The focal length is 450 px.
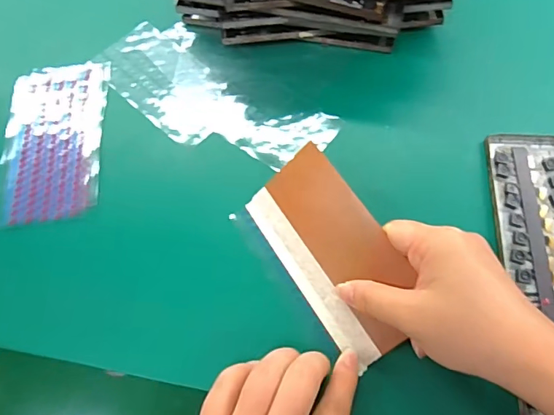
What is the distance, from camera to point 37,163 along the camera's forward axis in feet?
1.13

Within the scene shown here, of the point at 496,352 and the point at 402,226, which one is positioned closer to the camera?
the point at 496,352

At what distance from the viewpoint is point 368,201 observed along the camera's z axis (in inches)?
11.62

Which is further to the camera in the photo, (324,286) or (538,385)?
(324,286)

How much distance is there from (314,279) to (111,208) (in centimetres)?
15.0

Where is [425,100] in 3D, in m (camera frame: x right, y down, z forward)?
(0.114, -0.082, 0.339)

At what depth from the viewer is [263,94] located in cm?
35.8

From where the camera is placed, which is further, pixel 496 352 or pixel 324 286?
pixel 324 286

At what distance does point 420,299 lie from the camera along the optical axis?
22.8 cm

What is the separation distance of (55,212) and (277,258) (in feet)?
0.52

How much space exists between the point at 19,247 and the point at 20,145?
0.08 m

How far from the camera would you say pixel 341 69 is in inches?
14.03

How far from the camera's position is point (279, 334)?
0.920 feet

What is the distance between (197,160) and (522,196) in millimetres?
232

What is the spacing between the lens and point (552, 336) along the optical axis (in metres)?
0.20

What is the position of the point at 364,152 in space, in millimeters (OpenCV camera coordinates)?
(63, -40, 320)

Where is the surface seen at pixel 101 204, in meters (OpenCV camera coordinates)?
(-0.122, -0.002, 0.323)

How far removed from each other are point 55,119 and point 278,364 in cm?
26.3

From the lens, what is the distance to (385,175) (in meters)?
0.31

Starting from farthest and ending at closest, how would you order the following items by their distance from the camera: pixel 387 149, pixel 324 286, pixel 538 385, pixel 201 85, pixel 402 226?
pixel 201 85, pixel 387 149, pixel 324 286, pixel 402 226, pixel 538 385

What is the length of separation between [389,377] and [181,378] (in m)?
0.12

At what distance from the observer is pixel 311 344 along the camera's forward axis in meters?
0.27

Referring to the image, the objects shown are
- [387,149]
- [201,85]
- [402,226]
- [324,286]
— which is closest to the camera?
[402,226]
